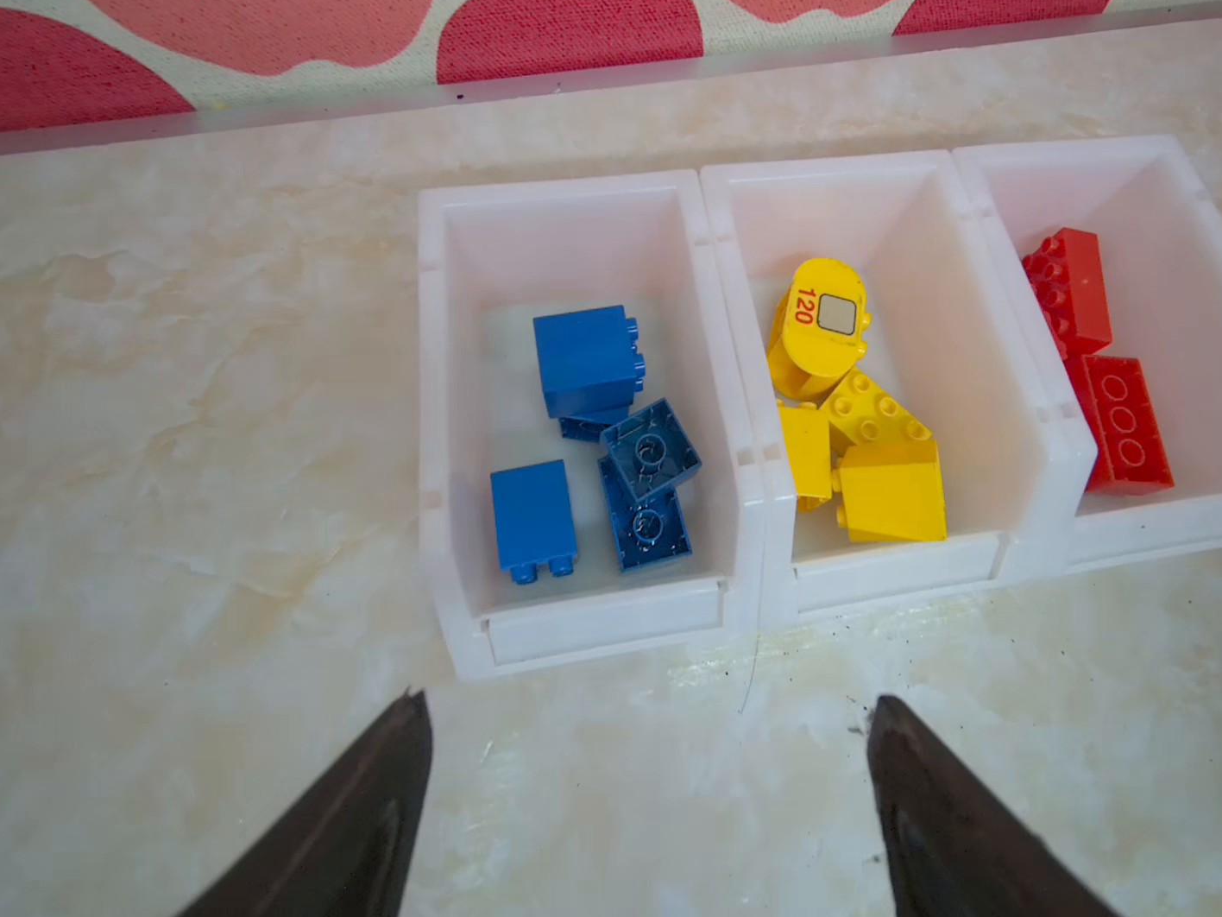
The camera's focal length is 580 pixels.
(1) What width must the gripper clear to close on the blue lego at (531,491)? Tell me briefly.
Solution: Just about 3.2 centimeters.
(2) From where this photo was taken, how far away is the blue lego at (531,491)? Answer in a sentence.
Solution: I'd estimate 24.9 centimeters.
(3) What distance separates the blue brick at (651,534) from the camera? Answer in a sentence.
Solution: I'd estimate 26.0 centimeters.
